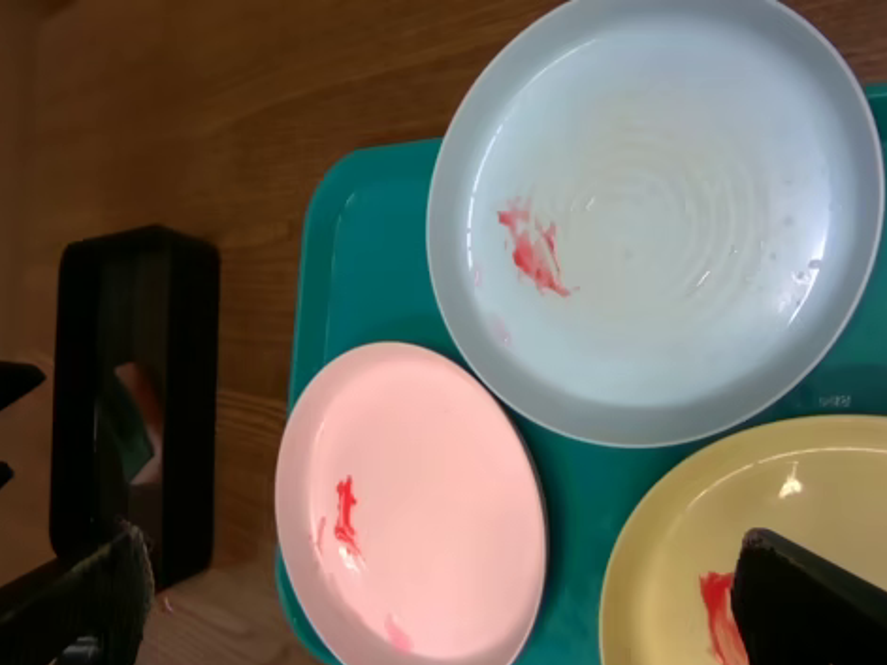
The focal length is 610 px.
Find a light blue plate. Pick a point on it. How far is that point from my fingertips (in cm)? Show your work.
Where the fingertips would meet: pixel (437, 561), depth: about 9.5 cm
Light blue plate: pixel (669, 208), depth: about 25.4 cm
Forward = object depth - fingertip depth = 25.4 - 9.5 = 15.9 cm
Right of the fingertips: about 9.6 cm
Down from the fingertips: about -8.8 cm
Total distance = sqrt(forward^2 + right^2 + down^2) = sqrt(15.9^2 + 9.6^2 + (-8.8)^2) = 20.6 cm
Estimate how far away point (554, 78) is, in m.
0.275
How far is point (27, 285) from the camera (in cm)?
68.6
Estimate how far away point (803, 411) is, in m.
0.230
